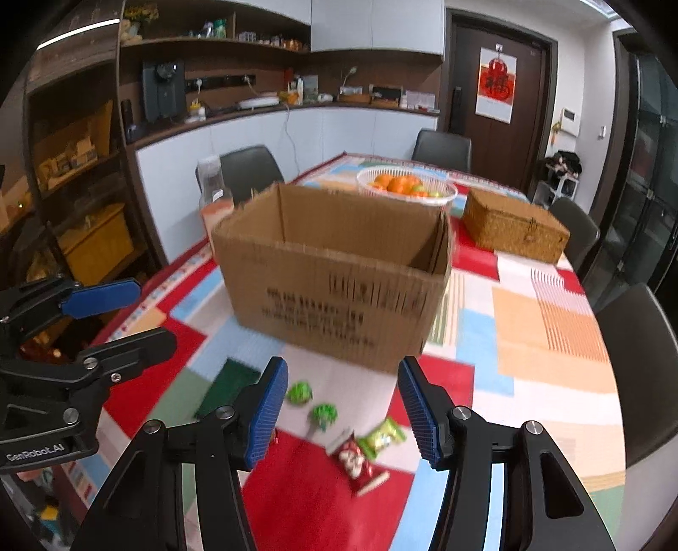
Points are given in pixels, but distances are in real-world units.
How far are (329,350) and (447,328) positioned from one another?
17.1cm

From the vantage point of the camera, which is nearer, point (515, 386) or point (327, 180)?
point (515, 386)

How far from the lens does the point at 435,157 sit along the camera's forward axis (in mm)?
1451

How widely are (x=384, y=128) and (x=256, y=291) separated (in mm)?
1919

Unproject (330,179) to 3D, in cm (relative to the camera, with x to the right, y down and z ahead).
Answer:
(-4.2, -37.9, 82.1)

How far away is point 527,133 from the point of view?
156.9 centimetres

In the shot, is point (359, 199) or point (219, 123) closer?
point (359, 199)

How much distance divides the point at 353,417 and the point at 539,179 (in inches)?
97.25

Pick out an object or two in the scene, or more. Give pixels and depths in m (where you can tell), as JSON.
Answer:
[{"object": "green sachet", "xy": [384, 437], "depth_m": 0.226}, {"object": "red packet", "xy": [354, 462], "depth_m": 0.202}, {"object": "fruit basket", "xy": [407, 189]}]

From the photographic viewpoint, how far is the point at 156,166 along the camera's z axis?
725 mm

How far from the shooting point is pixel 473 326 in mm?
350

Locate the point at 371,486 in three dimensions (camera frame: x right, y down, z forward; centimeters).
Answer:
(2.5, 17.3, 18.5)

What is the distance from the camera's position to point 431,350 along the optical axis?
1.048 ft

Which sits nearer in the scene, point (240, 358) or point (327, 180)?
point (240, 358)

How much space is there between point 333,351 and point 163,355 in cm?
20.9

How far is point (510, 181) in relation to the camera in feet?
6.336

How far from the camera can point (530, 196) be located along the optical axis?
1.784m

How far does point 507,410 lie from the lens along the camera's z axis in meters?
0.247
